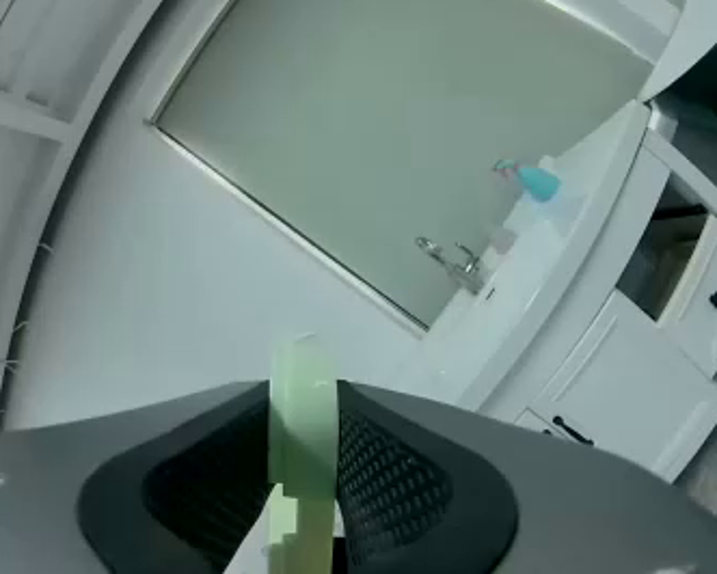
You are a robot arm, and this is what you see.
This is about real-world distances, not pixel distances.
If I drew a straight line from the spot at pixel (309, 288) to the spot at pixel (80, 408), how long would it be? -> Approx. 168 cm
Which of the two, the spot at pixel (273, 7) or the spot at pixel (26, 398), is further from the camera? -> The spot at pixel (26, 398)
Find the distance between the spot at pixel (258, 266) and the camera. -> Approx. 122 cm
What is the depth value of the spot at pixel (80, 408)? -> Approx. 153 cm
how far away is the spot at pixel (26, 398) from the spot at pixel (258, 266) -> Approx. 227 cm
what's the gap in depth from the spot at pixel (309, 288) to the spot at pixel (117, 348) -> Approx. 22 cm
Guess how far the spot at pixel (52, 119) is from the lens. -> Approx. 101 cm
